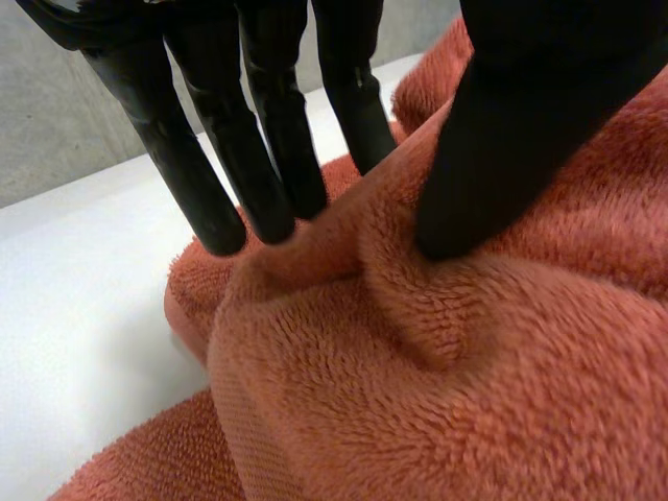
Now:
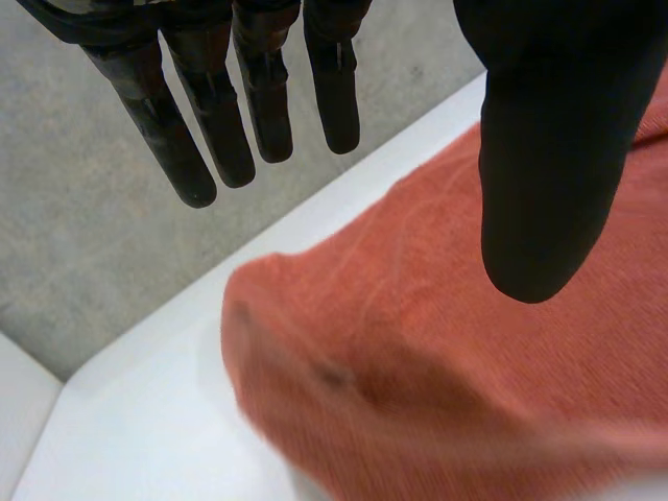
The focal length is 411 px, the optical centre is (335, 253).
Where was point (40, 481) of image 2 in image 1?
out of view
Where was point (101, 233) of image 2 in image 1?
out of view
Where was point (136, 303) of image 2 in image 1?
out of view
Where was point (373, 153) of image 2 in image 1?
hidden
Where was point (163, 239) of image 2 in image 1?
out of view
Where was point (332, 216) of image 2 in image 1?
[82, 210]
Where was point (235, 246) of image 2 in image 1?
out of view
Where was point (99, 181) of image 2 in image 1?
out of view
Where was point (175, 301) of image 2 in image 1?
out of view
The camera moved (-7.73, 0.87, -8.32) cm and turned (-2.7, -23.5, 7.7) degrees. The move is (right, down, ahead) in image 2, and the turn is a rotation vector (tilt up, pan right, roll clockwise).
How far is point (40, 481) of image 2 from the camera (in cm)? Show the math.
Match in image 1: out of view, so can't triangulate
Estimated depth ≈ 43.0 cm
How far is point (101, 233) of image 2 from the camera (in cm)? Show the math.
Match in image 1: out of view, so can't triangulate
Estimated depth ≈ 61.3 cm
